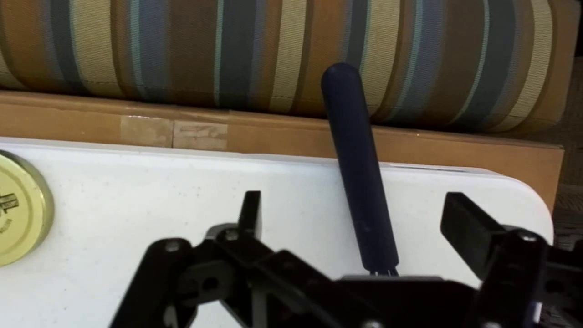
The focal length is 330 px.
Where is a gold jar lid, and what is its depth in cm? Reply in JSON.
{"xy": [27, 211], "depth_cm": 18.5}
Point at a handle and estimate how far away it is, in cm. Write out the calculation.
Location: (343, 92)
Edge pixels: (341, 173), (378, 165)
Apparent size = √((378 - 341)² + (173 - 165)²) = 38 px
True size ≈ 2.2 cm
Depth = focal length × true size / apparent size = 330 × 2.2 / 38 = 19.1 cm
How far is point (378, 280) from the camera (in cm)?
9.6
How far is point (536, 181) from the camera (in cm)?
26.2
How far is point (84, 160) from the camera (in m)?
0.19
